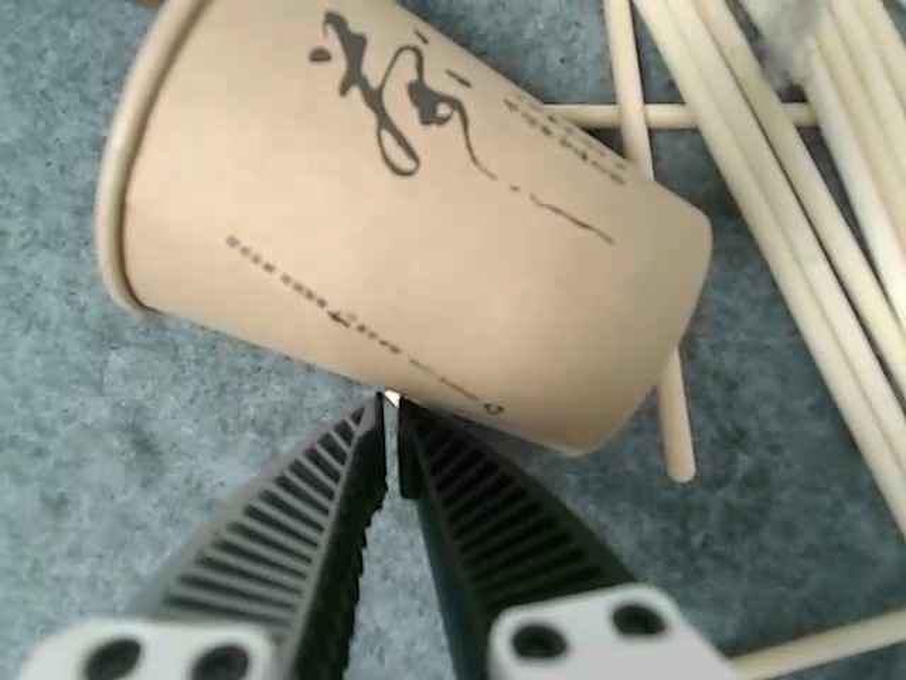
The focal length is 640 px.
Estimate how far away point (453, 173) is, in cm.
9.6
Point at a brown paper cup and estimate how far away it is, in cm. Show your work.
Position in the image: (412, 228)
Opposite edges: (118, 108), (696, 297)
Size in pixels = √((696 - 118)² + (297 - 108)²) = 608 px
Actual size ≈ 9.3 cm
Distance = focal length · actual size / size in pixels = 640 · 9.3 / 608 = 9.8 cm
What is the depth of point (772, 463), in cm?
14.1
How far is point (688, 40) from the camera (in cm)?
13.6
